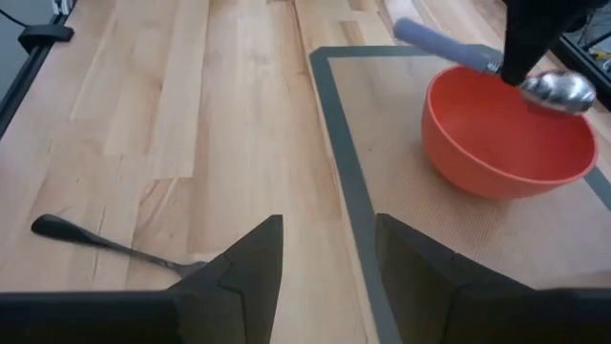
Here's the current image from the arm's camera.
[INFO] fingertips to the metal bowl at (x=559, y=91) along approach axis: 15.1 cm
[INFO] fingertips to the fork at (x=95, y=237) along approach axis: 13.1 cm
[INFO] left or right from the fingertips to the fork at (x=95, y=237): Left
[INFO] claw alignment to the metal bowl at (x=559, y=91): 18.9 cm right, 3.3 cm up
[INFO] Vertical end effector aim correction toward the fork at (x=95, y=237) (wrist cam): Down
